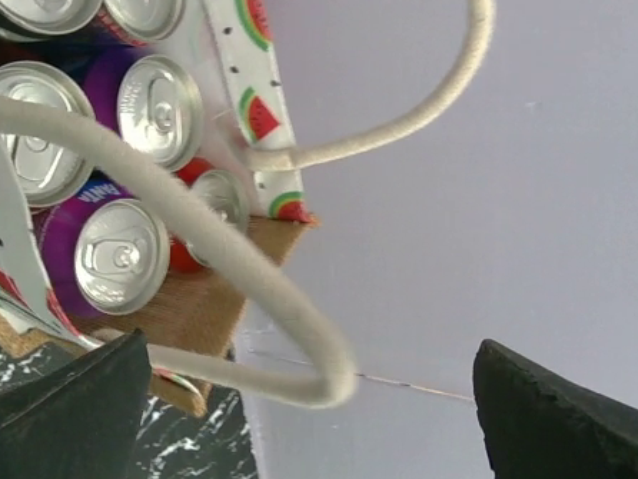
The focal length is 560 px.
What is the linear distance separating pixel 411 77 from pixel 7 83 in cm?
25.1

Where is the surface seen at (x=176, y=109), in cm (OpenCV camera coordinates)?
(-6.9, -6.3, 27.6)

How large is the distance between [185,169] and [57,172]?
0.257 ft

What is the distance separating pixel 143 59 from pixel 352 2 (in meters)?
0.18

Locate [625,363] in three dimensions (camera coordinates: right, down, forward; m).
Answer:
(0.210, 0.085, 0.377)

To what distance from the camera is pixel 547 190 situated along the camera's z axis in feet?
1.19

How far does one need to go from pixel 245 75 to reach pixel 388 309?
0.765 ft

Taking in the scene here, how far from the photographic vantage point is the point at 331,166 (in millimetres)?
429

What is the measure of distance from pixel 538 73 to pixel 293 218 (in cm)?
17.0

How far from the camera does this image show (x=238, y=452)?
54.8cm

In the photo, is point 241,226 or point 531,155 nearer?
point 241,226

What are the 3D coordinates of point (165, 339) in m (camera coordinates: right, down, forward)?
(-0.077, 0.050, 0.277)

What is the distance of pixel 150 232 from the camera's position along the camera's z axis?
26.7 centimetres

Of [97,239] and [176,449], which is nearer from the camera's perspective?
[97,239]

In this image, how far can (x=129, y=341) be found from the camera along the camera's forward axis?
13.7 centimetres

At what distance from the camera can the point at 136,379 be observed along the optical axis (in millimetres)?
139

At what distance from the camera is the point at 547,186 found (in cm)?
36.1

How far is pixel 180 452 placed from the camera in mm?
474

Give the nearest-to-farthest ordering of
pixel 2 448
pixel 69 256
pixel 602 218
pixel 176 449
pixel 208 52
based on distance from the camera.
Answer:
pixel 2 448 < pixel 69 256 < pixel 208 52 < pixel 602 218 < pixel 176 449

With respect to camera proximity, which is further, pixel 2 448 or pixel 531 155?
pixel 531 155

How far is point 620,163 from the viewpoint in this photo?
33.7cm

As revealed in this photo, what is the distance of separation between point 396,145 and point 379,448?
284 millimetres

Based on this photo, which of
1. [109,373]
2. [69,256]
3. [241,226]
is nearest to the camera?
[109,373]
